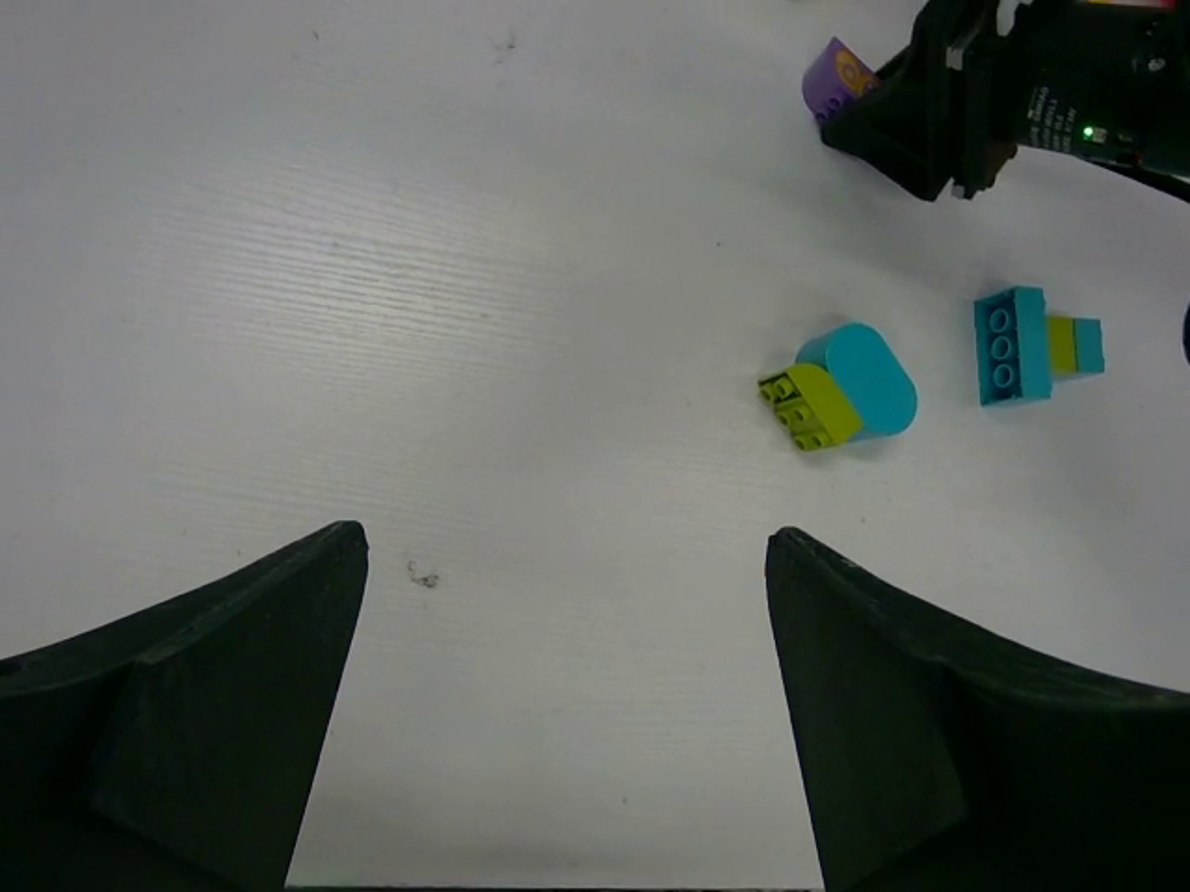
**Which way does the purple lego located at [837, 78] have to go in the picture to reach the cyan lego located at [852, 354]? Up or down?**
Down.

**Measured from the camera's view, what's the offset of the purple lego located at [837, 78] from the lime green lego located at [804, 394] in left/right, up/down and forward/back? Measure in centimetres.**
Right by 2.4 cm, up by 16.7 cm, forward by 1.9 cm.

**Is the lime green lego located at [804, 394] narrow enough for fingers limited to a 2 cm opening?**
No.

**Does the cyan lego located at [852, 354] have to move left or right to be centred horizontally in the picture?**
Left.

